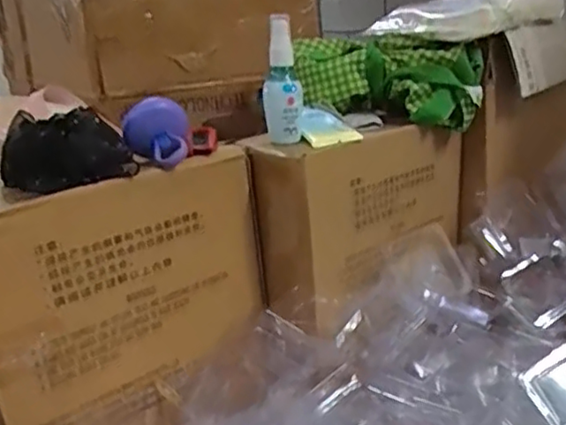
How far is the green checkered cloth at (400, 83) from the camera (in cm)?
74.6
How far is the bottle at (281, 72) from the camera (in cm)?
63.6
